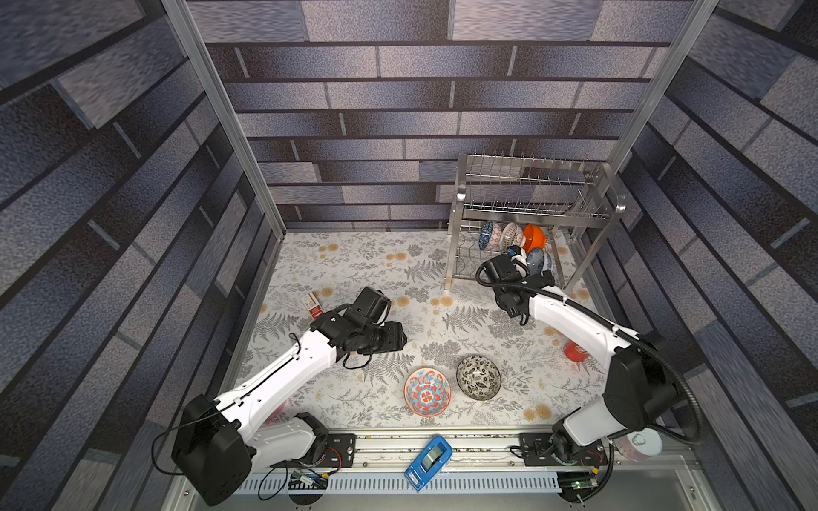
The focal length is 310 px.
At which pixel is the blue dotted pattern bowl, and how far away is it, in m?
(487, 228), 1.159 m
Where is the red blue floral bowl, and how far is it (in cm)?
(427, 391), 83.9 cm
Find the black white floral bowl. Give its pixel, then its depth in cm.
(478, 377), 86.3 cm
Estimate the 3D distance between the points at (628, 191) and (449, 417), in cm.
87.8
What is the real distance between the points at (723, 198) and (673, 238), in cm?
15.2
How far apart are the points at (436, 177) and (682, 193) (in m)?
0.68
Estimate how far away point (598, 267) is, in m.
1.14
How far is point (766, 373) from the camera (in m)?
0.59
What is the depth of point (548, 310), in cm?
57.3
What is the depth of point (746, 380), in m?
0.63
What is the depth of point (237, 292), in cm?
98.7
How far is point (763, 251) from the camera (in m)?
0.59
